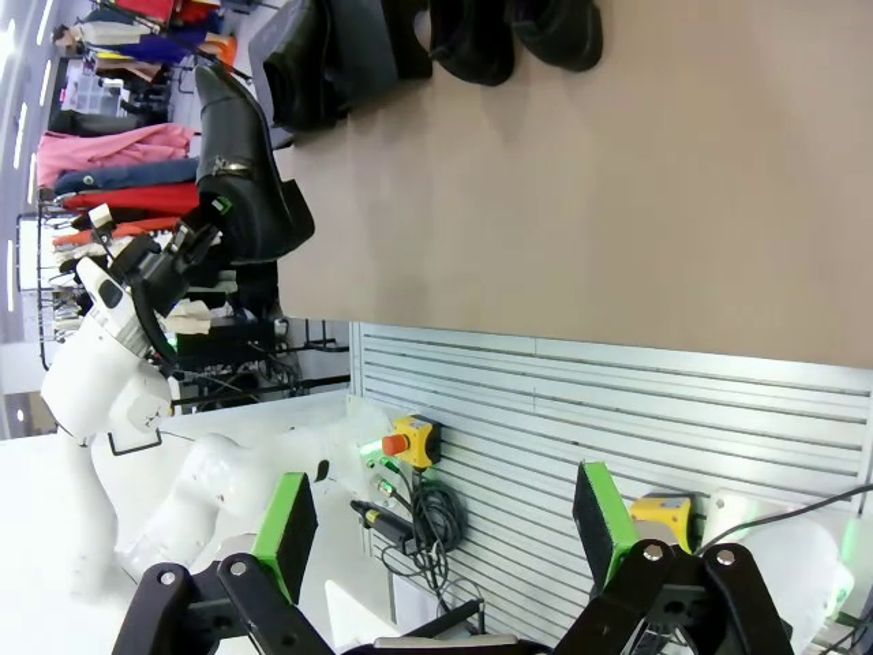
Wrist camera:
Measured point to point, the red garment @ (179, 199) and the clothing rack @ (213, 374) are 1.641 m apart.
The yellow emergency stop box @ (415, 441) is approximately 0.091 m in width.
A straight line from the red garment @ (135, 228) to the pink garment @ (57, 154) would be 0.564 m long.
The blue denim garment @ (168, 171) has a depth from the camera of 1.772 m.
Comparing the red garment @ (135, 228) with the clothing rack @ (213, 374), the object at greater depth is the clothing rack.
